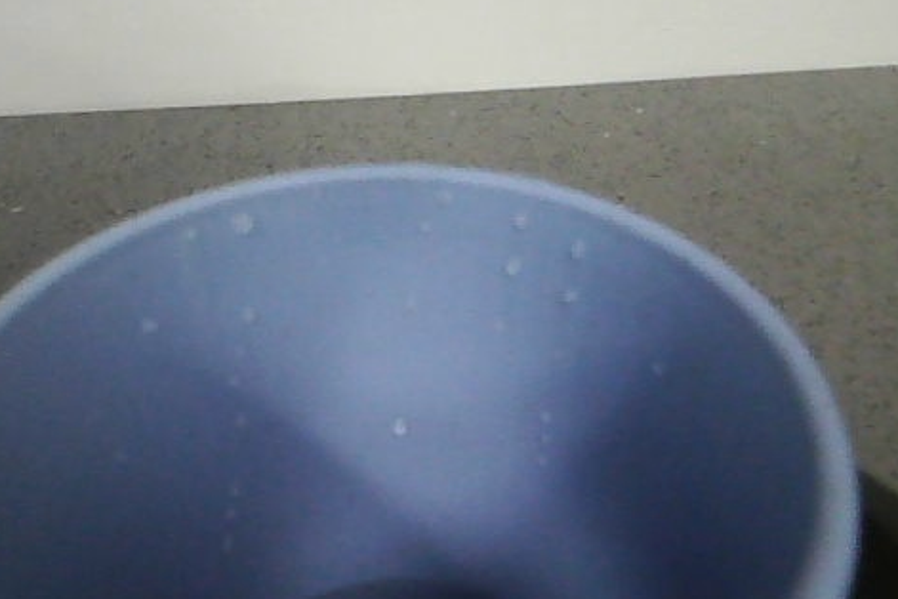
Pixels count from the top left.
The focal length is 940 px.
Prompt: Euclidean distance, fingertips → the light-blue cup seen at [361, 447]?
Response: It's 12 millimetres.

